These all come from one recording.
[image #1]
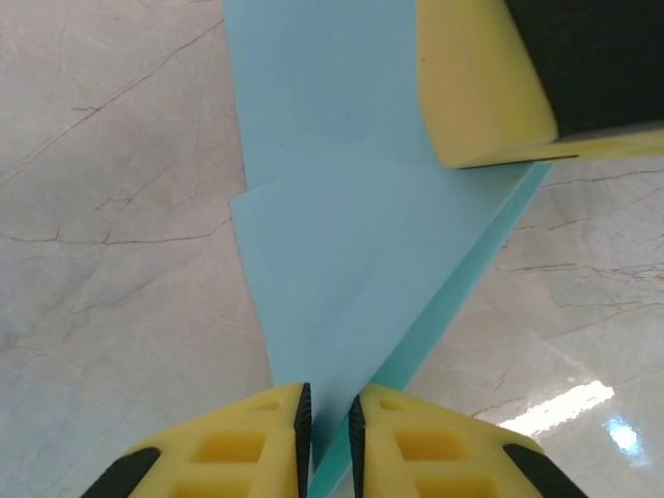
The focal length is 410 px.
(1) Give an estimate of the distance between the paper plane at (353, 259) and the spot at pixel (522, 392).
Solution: 5.8 cm.
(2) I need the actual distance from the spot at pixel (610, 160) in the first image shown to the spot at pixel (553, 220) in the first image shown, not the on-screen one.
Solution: 2.4 cm.
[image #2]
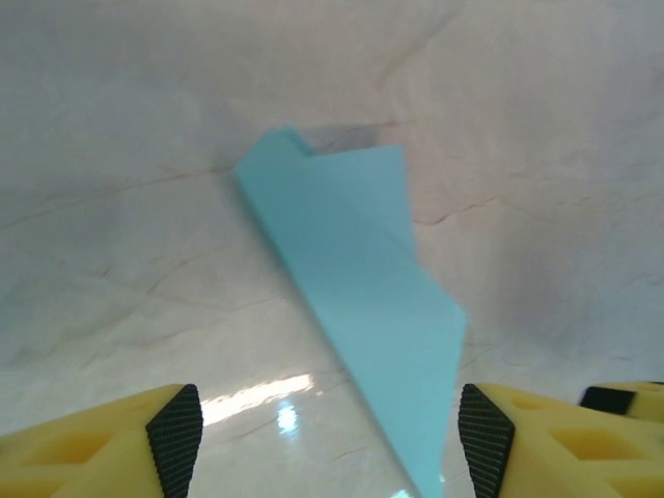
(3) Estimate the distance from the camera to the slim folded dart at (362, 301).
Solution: 18.1 cm.
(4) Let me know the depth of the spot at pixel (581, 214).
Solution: 27.5 cm.
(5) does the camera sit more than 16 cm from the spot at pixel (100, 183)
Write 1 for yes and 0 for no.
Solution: 0
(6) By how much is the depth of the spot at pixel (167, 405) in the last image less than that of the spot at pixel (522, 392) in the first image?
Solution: 3.0 cm.
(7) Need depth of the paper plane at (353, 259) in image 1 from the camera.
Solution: 10.8 cm.
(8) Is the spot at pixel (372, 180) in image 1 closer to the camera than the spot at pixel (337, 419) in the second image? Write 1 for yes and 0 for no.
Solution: 1
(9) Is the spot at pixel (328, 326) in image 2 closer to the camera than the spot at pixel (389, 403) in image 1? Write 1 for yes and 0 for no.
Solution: 0
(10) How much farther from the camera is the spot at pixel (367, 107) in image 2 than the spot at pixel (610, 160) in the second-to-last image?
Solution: 6.2 cm.
